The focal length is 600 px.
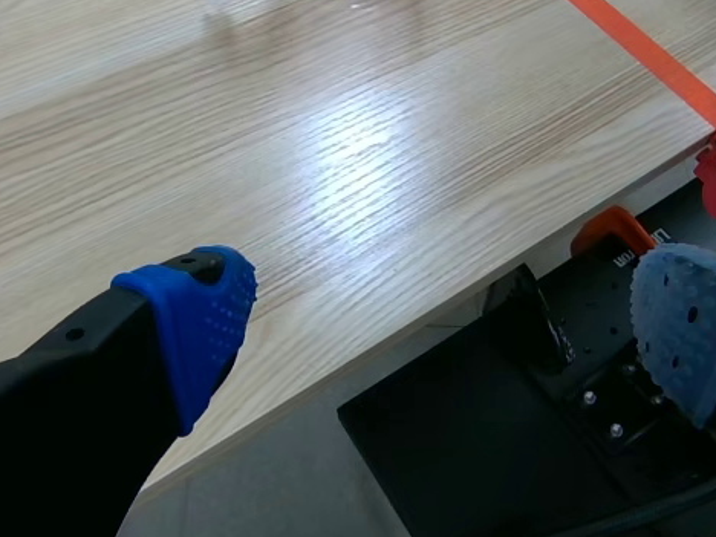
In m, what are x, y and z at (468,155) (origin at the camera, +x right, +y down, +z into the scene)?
(0.056, -0.057, 0.298)

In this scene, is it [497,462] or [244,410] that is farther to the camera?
[497,462]

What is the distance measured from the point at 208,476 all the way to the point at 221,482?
0.069 ft

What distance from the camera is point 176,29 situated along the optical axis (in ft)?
1.11

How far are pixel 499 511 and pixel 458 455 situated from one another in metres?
0.05

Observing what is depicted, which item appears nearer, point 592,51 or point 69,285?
point 69,285

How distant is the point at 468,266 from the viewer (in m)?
0.27

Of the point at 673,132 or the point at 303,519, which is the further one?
the point at 303,519

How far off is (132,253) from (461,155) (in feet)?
0.53

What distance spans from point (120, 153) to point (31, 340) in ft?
0.32

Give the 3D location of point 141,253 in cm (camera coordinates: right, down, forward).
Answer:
(-9.6, -0.7, 27.4)

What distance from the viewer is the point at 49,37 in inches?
13.18

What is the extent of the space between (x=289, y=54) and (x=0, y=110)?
149 millimetres

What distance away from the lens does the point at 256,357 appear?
25.2cm

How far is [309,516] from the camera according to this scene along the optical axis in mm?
899

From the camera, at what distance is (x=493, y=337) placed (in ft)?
1.62

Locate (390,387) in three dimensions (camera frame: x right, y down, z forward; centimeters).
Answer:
(2.7, 9.5, 48.4)

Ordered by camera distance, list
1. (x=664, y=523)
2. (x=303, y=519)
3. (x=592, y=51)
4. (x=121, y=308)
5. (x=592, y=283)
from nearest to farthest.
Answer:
1. (x=121, y=308)
2. (x=592, y=51)
3. (x=664, y=523)
4. (x=592, y=283)
5. (x=303, y=519)

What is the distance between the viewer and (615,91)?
31.7 centimetres

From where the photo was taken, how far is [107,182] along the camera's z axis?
29.1 centimetres

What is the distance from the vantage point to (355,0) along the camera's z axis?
348 millimetres

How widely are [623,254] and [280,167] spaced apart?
1.169 ft

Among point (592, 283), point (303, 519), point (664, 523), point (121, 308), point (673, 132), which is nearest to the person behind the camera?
point (121, 308)
